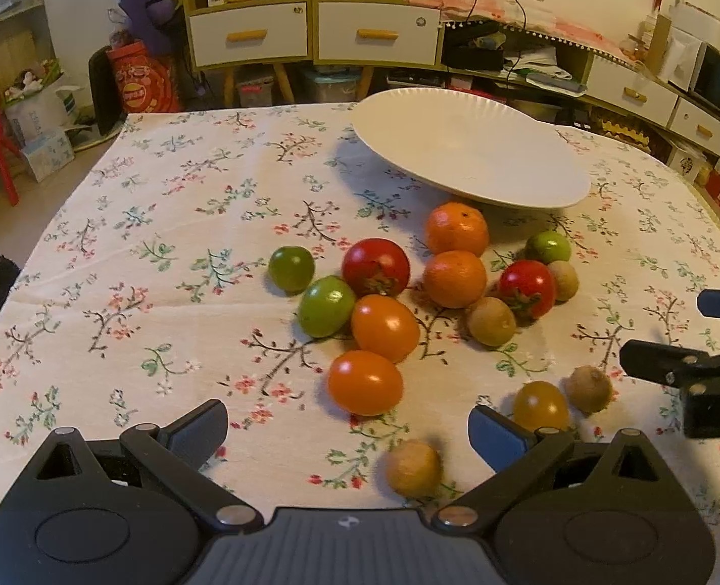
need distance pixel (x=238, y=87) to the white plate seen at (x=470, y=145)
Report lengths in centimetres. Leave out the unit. 106.1
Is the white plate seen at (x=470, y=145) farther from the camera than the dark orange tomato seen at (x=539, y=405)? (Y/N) Y
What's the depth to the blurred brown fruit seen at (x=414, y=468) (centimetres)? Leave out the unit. 14.2
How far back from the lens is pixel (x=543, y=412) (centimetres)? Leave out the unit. 15.8
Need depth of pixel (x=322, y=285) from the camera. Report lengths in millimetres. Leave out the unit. 198
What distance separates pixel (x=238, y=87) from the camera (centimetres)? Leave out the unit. 109.3
